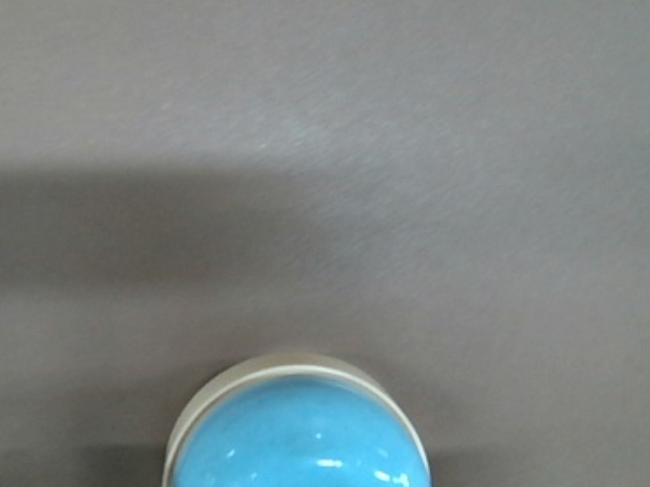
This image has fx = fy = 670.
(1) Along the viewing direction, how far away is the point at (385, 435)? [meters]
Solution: 0.146m
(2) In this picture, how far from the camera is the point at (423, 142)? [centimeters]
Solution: 17.0cm
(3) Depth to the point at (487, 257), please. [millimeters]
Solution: 174mm
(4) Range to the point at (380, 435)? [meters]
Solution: 0.146m
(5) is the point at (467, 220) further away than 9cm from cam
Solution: yep
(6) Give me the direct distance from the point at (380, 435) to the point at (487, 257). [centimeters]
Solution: 5.5cm
